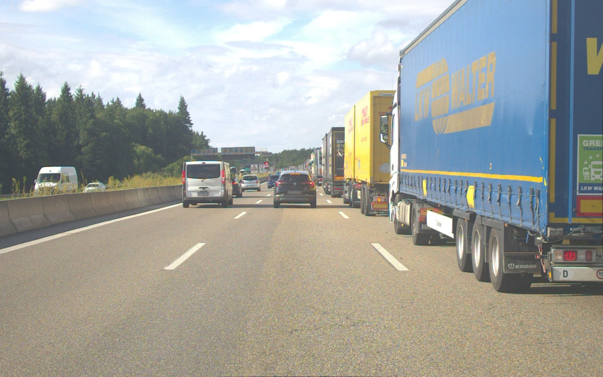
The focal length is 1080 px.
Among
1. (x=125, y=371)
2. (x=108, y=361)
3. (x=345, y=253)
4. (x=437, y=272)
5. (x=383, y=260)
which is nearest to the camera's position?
(x=125, y=371)

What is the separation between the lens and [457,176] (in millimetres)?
16771

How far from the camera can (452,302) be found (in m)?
12.5

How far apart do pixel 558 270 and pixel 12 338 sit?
560cm

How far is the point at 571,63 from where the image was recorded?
34.0ft

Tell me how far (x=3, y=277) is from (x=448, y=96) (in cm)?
771

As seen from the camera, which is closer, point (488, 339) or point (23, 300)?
point (488, 339)

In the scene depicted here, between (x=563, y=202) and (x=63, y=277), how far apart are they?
26.3 ft

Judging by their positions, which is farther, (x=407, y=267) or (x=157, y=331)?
(x=407, y=267)

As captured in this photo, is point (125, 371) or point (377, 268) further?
point (377, 268)

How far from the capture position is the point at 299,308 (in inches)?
471

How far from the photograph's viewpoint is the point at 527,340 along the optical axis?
977 centimetres

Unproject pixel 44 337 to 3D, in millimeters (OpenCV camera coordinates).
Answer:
(-2360, 1403, 9954)

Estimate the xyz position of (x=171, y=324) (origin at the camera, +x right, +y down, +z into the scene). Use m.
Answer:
(-1.29, 1.39, 10.83)

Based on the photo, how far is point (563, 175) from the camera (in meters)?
10.3

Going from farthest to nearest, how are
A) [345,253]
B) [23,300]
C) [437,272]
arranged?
[345,253] → [437,272] → [23,300]

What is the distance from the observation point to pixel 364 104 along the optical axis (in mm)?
41953

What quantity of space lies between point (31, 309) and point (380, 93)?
22156 mm

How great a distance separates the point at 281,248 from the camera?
68.8 feet

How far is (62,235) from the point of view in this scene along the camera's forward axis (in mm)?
25280

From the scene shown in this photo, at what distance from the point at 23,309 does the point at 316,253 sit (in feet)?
27.2

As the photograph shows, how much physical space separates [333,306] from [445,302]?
4.50ft

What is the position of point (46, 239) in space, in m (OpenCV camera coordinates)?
(-5.68, 1.23, 24.14)
